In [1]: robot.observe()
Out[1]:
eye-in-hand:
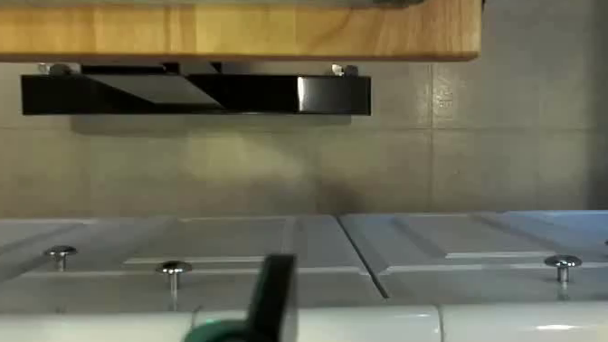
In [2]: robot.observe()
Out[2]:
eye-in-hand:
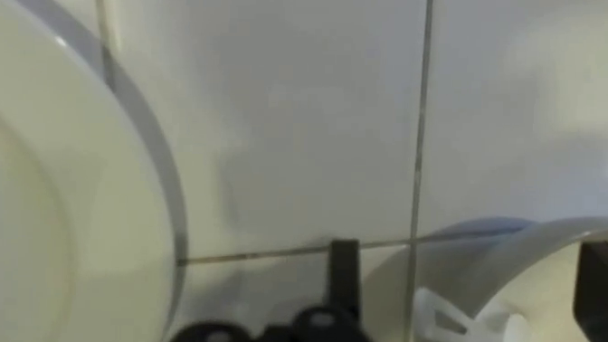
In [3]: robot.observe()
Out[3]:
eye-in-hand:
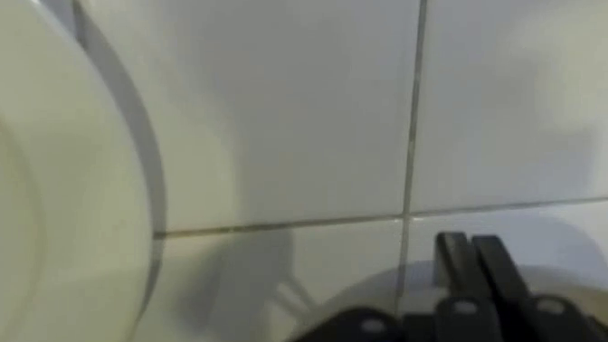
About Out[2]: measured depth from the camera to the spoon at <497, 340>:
269 mm
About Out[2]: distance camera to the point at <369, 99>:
248 mm
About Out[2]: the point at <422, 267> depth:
280 mm
